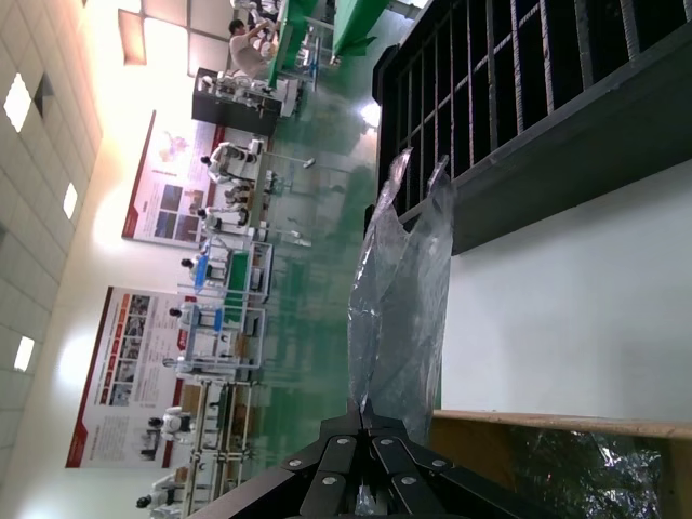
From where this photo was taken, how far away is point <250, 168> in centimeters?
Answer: About 487 cm.
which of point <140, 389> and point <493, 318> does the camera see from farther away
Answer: Point <140, 389> lies farther out.
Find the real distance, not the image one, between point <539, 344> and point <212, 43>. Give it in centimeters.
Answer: The distance is about 938 cm.
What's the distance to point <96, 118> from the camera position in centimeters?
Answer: It's about 746 cm away.
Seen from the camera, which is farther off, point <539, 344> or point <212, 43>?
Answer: Point <212, 43> is more distant.
